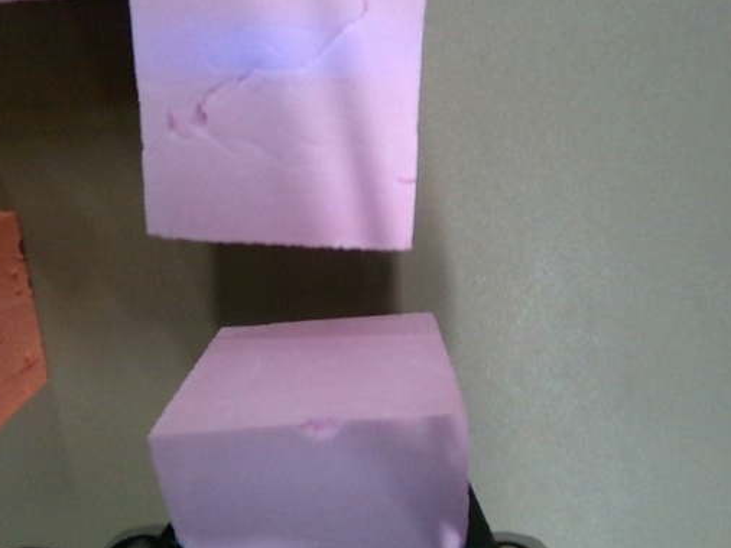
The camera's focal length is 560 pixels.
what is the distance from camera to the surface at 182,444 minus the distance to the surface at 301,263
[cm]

-7.7

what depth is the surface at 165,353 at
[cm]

19.5

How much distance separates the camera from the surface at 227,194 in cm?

12.1

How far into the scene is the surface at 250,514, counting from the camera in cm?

11.2

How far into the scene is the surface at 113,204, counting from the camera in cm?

18.2

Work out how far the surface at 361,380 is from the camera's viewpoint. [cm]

12.4

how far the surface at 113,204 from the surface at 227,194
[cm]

8.0

